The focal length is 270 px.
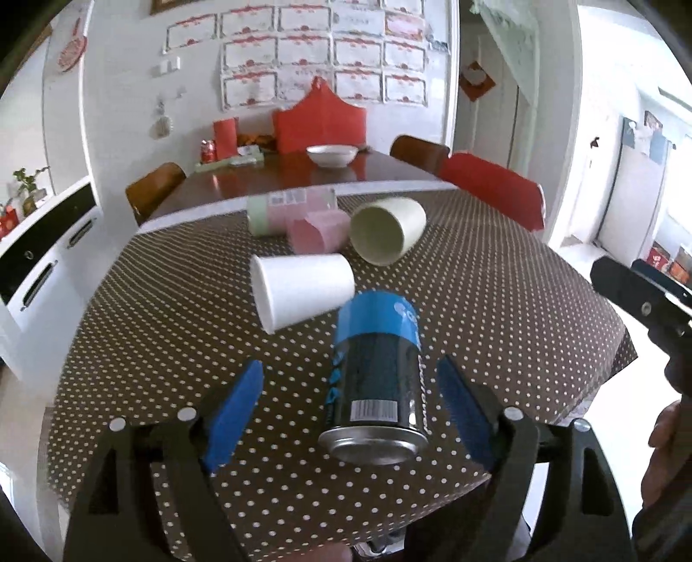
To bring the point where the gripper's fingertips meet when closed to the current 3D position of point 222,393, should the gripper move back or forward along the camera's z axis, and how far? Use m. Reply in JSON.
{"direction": "back", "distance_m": 0.050}

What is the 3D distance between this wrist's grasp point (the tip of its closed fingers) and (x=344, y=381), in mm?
14

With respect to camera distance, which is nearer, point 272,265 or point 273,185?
point 272,265

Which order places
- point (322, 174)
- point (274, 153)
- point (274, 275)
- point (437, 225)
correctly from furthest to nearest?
point (274, 153)
point (322, 174)
point (437, 225)
point (274, 275)

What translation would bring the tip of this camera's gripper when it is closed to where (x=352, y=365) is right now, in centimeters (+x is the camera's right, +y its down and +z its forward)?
(0.2, 0.6, 1.0)

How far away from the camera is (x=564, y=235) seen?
1903 mm

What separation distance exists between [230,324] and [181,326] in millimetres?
61

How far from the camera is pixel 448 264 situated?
13.70 inches

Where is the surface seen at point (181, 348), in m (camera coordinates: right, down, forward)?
(-0.169, 0.060, 0.227)

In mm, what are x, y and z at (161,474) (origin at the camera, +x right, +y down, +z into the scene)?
(-141, 140, 126)

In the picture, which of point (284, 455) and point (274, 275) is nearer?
point (284, 455)

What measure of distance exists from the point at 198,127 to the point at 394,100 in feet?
3.38

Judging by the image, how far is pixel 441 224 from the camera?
1.490 ft

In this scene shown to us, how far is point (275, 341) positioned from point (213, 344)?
64 millimetres

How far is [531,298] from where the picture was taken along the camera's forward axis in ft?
0.96

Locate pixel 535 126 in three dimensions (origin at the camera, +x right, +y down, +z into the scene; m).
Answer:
(1.501, -1.305, 1.438)

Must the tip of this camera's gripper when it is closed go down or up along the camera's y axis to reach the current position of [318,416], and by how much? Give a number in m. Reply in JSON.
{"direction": "down", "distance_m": 0.062}

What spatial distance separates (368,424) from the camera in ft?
0.36

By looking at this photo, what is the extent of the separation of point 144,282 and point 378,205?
13.73 inches

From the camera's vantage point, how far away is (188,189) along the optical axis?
68.7cm

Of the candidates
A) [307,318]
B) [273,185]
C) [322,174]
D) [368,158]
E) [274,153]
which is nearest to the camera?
[307,318]

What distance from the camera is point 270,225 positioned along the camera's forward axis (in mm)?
375

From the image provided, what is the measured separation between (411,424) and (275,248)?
32.3 cm

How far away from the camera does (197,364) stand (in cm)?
21.5

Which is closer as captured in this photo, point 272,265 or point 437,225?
point 272,265

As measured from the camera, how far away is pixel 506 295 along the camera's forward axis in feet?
0.98

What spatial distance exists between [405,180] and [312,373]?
0.64 meters
